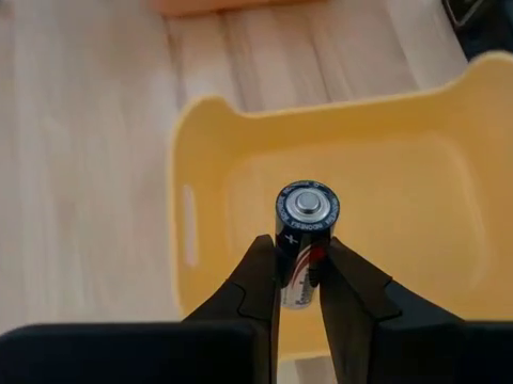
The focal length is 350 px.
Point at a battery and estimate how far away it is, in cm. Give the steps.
Position in the image: (308, 203)
Opposite edges: (276, 244), (327, 244)
Size in the image = 327 - 276 = 51 px
Physical size ≈ 1.3 cm
Depth = focal length * physical size / size in the image = 350 * 1.3 / 51 = 8.9 cm
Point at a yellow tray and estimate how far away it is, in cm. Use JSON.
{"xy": [417, 155], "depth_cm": 25.7}
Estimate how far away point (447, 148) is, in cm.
25.4
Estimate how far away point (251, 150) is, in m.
0.257
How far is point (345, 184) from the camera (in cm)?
25.6
